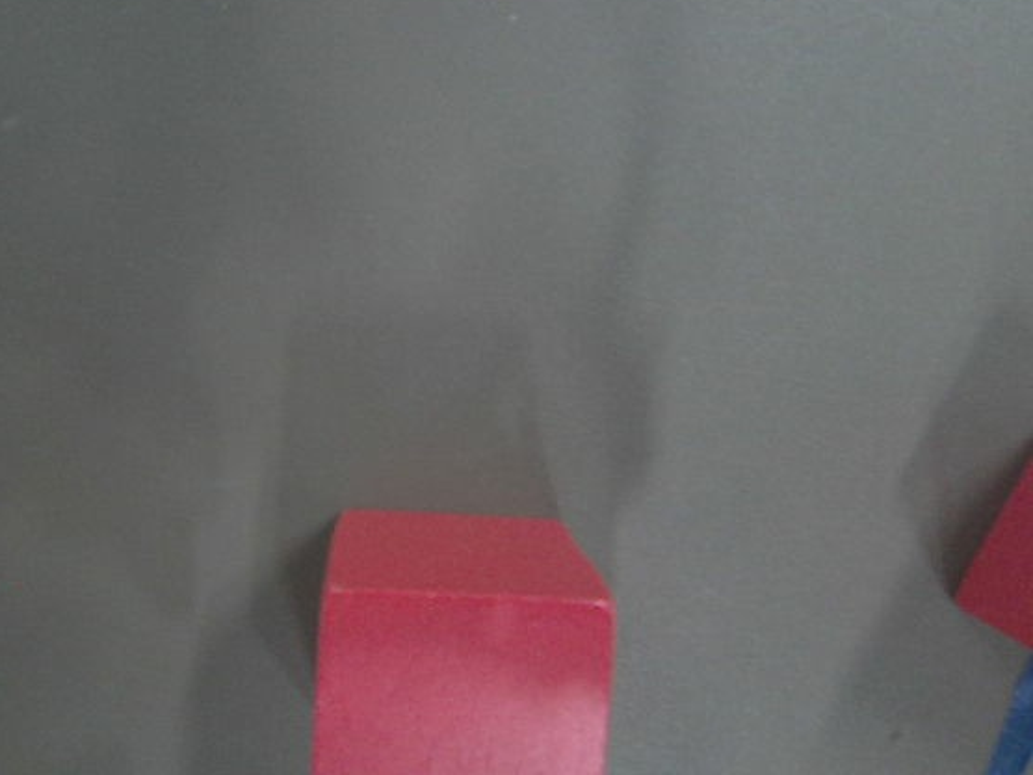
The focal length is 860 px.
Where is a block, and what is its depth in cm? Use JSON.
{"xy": [469, 625], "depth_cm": 13.7}
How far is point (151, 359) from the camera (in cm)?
17.6
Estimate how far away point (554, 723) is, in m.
0.137
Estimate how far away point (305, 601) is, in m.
0.179
